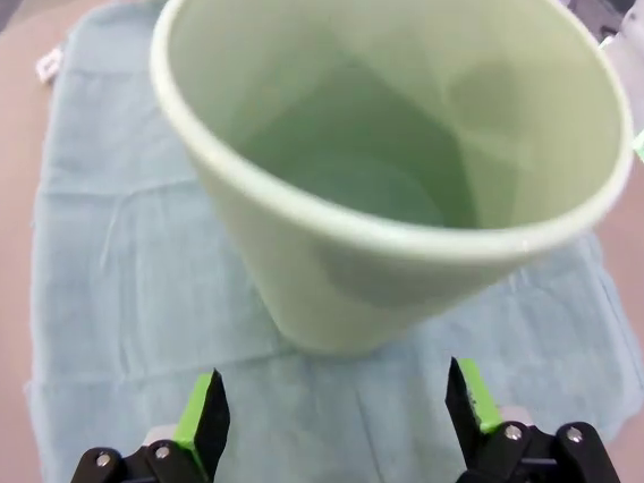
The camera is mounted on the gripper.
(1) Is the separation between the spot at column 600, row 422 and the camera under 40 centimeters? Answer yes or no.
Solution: yes
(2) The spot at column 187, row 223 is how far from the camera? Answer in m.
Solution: The camera is 0.217 meters from the spot at column 187, row 223.
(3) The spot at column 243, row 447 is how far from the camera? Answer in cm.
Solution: Around 17.3 centimeters.
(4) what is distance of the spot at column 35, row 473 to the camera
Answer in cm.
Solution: It's about 15.6 centimeters away.
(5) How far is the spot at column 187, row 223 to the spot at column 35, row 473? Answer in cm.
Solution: Straight line: 16.8 centimeters.
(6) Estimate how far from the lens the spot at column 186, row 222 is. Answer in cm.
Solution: Somewhere near 21.8 centimeters.
